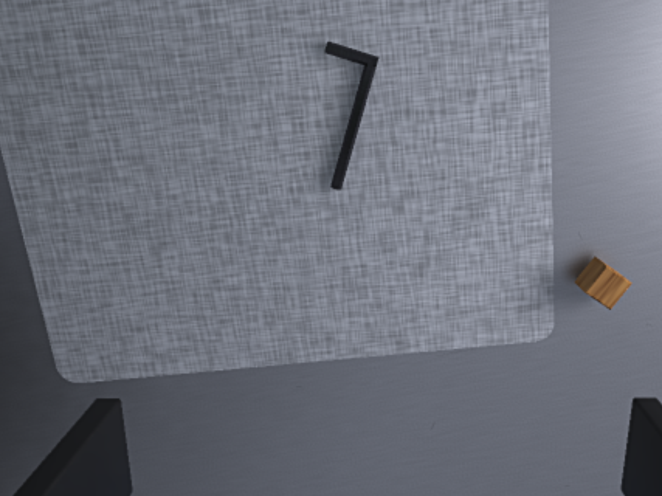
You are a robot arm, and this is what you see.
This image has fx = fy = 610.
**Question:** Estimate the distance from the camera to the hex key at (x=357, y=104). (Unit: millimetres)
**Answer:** 357 mm.

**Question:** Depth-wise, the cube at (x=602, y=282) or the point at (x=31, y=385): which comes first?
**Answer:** The cube at (x=602, y=282).

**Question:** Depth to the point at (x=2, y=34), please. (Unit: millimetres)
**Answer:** 368 mm.

